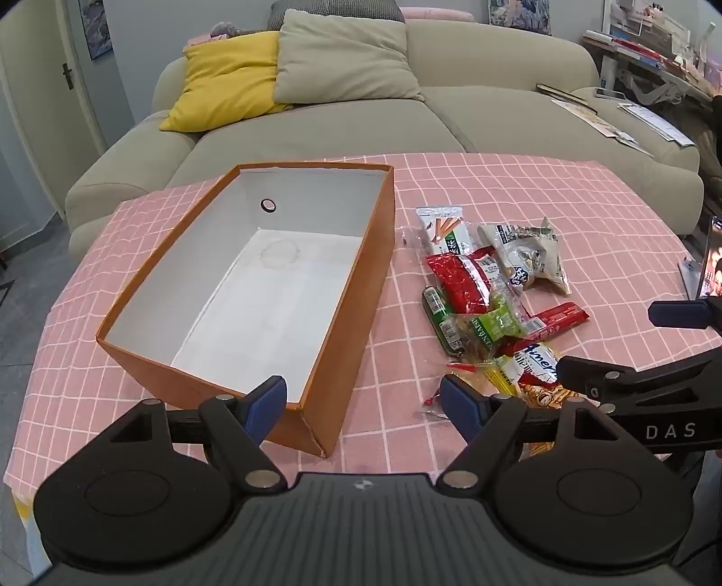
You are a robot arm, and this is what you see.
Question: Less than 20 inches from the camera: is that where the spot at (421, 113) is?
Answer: no

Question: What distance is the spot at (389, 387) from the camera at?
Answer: 12 inches

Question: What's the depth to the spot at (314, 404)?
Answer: 8 inches

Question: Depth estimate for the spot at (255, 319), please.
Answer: 15 inches

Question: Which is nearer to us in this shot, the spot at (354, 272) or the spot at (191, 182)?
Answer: the spot at (354, 272)

